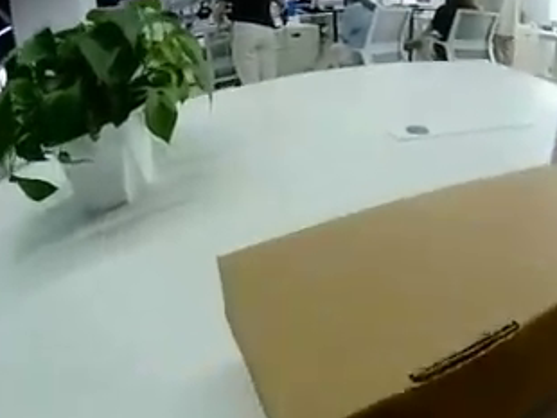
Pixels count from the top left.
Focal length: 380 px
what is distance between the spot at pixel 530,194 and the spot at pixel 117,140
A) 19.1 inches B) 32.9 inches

A) 19.1 inches

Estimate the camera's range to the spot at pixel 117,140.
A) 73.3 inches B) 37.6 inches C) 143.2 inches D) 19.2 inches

D) 19.2 inches

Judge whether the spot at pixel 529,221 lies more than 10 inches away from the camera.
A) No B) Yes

A) No

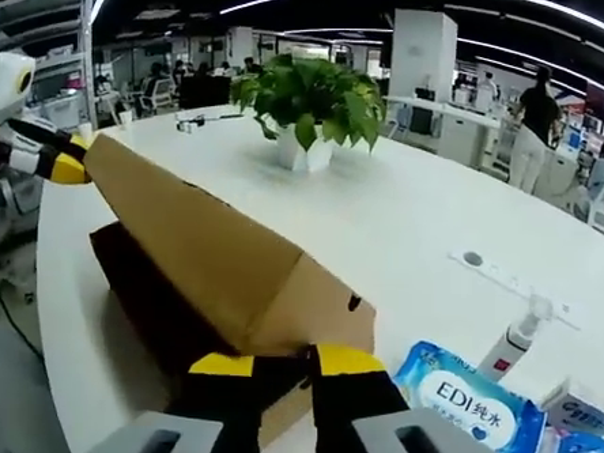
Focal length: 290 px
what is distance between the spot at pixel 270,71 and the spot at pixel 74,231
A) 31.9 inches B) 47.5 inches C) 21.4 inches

C) 21.4 inches

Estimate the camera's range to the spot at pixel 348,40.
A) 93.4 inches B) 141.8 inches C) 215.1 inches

C) 215.1 inches

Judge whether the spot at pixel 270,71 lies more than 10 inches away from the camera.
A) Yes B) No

A) Yes

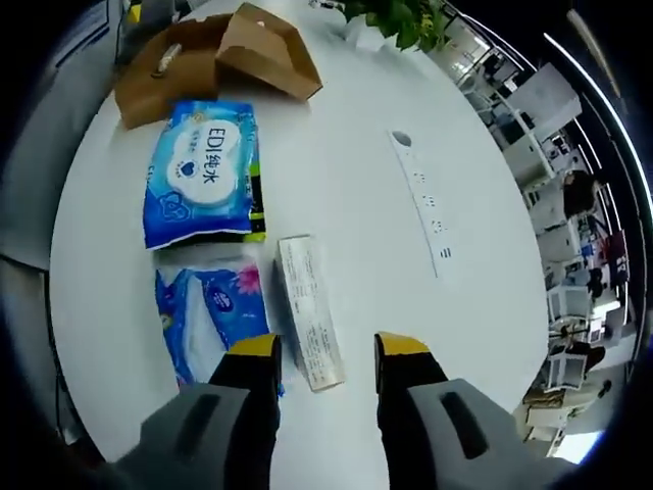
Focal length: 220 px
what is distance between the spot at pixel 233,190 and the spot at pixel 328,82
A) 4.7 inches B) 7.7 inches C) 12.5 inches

C) 12.5 inches

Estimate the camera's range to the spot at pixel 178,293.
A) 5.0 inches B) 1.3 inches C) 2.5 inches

A) 5.0 inches

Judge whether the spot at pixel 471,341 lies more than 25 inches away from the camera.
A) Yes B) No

B) No

